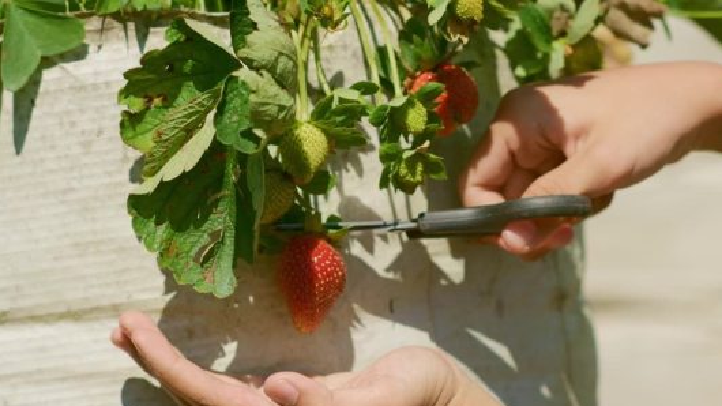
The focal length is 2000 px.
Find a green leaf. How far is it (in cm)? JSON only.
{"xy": [194, 224], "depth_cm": 97.5}
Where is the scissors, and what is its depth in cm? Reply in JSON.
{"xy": [469, 217], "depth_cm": 105.0}
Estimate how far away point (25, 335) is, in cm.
100.9
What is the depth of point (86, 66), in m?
1.00
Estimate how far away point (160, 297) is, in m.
1.01
